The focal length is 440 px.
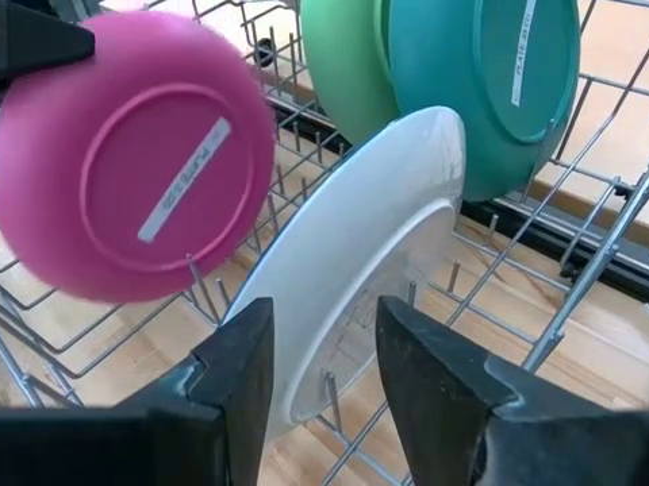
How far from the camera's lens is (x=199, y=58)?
236mm

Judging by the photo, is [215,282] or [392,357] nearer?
[392,357]

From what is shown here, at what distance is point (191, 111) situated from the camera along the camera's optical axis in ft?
0.802

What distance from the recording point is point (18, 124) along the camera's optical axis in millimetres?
201

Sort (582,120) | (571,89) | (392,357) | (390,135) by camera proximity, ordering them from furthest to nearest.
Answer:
(582,120) > (571,89) > (390,135) > (392,357)

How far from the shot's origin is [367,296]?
7.04 inches

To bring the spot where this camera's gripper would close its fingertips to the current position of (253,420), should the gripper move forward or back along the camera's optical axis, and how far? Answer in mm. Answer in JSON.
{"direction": "back", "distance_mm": 35}

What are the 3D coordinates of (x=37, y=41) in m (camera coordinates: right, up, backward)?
(-0.133, 0.094, -0.193)

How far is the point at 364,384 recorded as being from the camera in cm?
36.0

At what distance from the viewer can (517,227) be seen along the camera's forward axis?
0.439 meters

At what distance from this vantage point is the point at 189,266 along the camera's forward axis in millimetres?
289

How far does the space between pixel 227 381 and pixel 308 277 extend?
8.8 cm

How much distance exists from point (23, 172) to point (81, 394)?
241 mm

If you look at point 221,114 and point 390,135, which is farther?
point 221,114

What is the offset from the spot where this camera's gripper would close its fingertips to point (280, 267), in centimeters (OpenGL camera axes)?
(-1.7, 1.0, -3.3)

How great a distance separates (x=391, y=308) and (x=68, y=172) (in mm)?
190

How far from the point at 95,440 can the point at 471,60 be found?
33.3 cm

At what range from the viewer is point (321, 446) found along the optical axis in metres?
0.333

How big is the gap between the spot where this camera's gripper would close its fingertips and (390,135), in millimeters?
79

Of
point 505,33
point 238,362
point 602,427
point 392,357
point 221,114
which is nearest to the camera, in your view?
point 602,427

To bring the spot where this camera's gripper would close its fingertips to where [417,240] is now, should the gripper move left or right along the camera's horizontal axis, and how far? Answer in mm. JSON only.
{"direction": "right", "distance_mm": 37}

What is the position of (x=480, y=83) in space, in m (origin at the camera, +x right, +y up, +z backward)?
(0.109, 0.113, -0.317)

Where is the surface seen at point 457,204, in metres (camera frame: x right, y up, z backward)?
(0.064, 0.019, -0.220)

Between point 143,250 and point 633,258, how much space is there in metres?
0.408

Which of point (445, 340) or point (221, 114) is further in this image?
point (221, 114)

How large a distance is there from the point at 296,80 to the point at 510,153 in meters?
0.392

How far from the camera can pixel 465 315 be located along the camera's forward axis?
40.1 cm
